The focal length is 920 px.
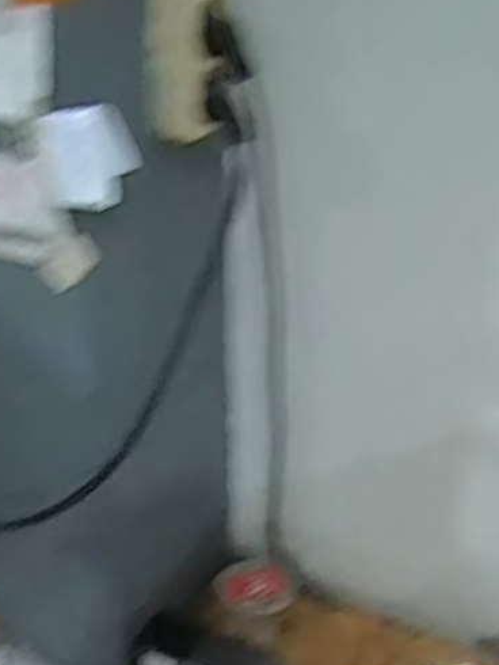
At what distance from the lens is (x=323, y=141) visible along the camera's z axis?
0.799m

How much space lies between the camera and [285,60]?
0.776 m

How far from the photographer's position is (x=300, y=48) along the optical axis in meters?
0.773

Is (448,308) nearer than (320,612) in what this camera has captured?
Yes

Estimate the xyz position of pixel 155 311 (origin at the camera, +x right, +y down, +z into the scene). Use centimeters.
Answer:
(-7.3, -1.6, 72.0)

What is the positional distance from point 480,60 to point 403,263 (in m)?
0.175

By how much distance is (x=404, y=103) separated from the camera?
0.776m

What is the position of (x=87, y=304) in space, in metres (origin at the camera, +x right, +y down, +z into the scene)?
(-0.122, -0.020, 0.697)

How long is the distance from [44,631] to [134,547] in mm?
116

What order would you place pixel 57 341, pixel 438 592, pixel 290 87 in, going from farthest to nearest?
pixel 438 592 > pixel 290 87 > pixel 57 341

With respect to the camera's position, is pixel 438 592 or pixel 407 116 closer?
pixel 407 116

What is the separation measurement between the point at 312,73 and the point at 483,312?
0.249m

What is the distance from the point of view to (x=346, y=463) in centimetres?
89.7

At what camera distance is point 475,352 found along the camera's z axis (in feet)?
2.710

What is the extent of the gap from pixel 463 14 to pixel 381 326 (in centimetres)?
26.6

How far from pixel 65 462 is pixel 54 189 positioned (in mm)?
261

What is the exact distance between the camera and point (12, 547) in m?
0.834

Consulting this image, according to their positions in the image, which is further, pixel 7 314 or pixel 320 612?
pixel 320 612

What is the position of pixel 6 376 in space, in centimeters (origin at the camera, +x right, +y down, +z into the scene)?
(-20.0, 3.7, 75.5)

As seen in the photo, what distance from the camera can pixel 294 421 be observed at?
2.929 feet

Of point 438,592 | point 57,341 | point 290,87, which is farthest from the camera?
point 438,592

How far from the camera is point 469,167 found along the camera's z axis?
0.778m

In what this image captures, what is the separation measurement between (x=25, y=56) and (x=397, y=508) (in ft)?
1.803
